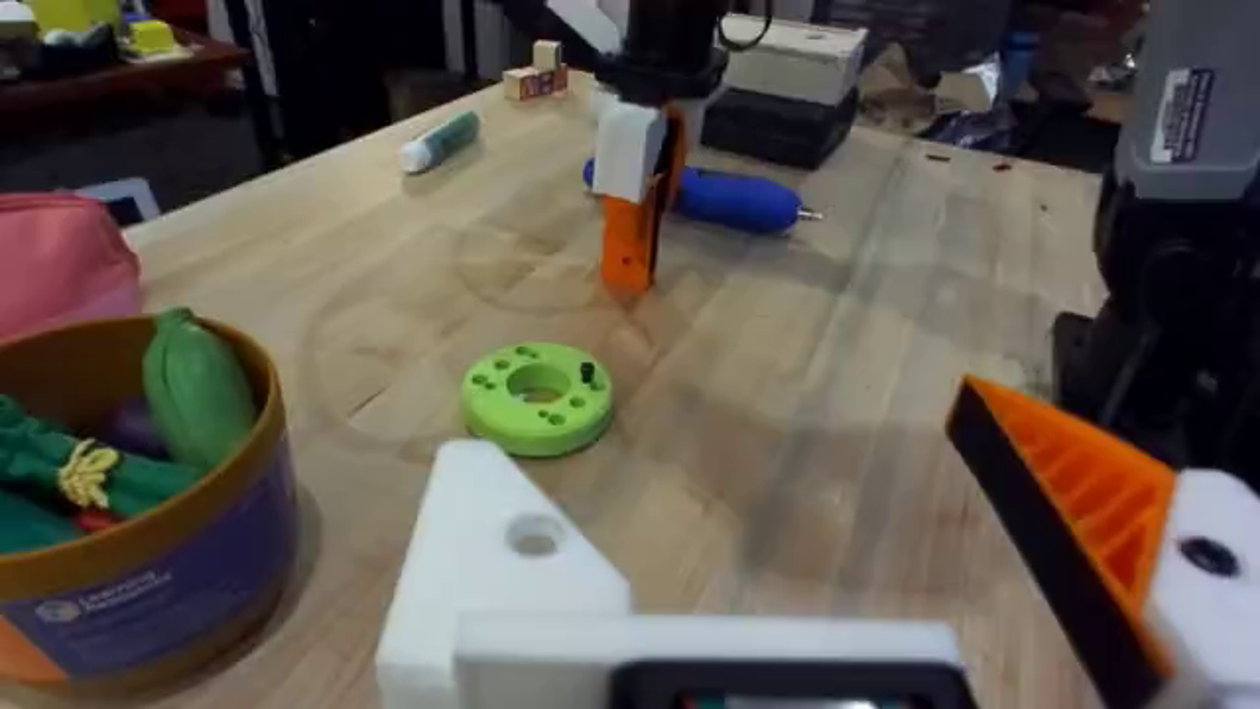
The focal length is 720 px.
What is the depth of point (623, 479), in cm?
39.3
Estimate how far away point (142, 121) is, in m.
3.27
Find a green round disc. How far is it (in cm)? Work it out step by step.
Location: (536, 386)
Edges: (463, 399), (611, 399)
Span in pixels = 611 - 463 = 148 px
Physical span ≈ 8.4 cm
Distance = focal length × physical span / span in pixels = 720 × 8.4 / 148 = 40.9 cm
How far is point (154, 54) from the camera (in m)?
1.37
